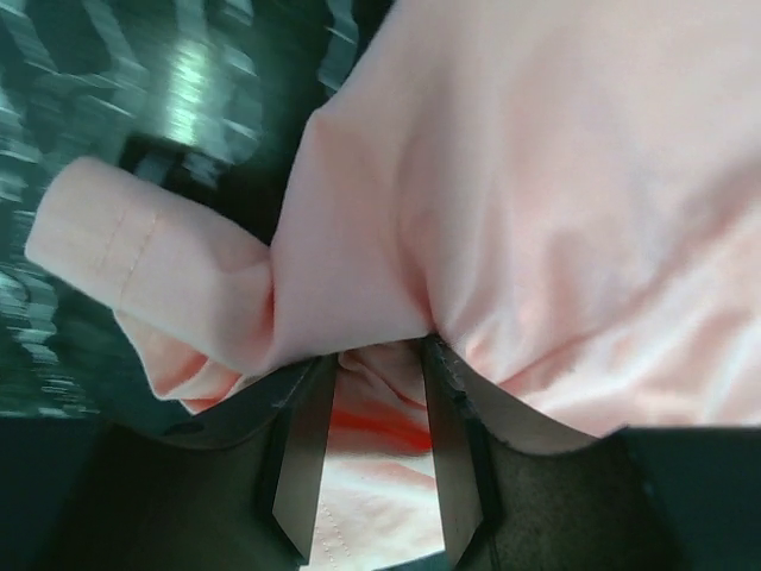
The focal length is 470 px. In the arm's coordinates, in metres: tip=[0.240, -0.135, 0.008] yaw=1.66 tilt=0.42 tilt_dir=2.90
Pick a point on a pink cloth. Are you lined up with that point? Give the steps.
Pink cloth: at (527, 181)
Spot straight below the gripper: (376, 349)
Error right in the picture ≈ 0.042 m
Error up in the picture ≈ 0.053 m
Picture right, in the arm's axes = (cos(yaw), sin(yaw)) = (cos(1.66), sin(1.66)) = (-0.089, 0.996)
Picture up, in the arm's axes = (-sin(yaw), cos(yaw)) = (-0.996, -0.089)
Move = error right * picture right + error up * picture up = 0.042 * (-0.089, 0.996) + 0.053 * (-0.996, -0.089) = (-0.057, 0.037) m
New position = tip + move = (0.240, -0.135) + (-0.057, 0.037) = (0.183, -0.098) m
Distance to move = sqrt((-0.057)^2 + 0.037^2) = 0.068 m
Lined up (within 0.02 m)? 0.068 >= 0.02, so no
